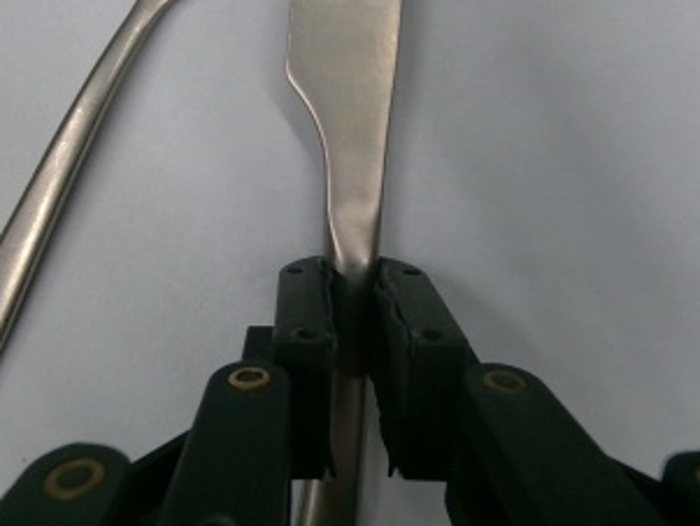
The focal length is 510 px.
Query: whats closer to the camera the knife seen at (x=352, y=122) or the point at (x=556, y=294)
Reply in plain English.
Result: Comparing the knife seen at (x=352, y=122) with the point at (x=556, y=294), the nearer to the camera is the knife seen at (x=352, y=122).
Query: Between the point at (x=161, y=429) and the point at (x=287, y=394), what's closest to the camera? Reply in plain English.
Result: Comparing the point at (x=161, y=429) and the point at (x=287, y=394), the smaller distance from the camera belongs to the point at (x=287, y=394).
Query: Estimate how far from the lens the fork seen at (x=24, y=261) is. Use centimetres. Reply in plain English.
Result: The camera sees the fork seen at (x=24, y=261) at a depth of 10.1 cm.
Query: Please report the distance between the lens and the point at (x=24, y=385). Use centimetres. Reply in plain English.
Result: The range from the camera to the point at (x=24, y=385) is 10.5 cm.
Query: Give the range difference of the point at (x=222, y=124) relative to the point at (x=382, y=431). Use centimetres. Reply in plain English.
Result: Compared with the point at (x=382, y=431), the point at (x=222, y=124) is farther from the lens by 2.2 cm.
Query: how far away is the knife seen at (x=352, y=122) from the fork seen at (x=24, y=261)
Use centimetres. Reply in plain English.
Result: The actual distance between the fork seen at (x=24, y=261) and the knife seen at (x=352, y=122) is close to 7.5 cm.
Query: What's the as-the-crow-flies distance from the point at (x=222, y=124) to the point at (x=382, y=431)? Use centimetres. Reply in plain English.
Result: The straight-line distance between the point at (x=222, y=124) and the point at (x=382, y=431) is 6.7 cm.
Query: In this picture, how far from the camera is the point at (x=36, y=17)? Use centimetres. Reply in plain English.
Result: The point at (x=36, y=17) is at a depth of 9.6 cm.
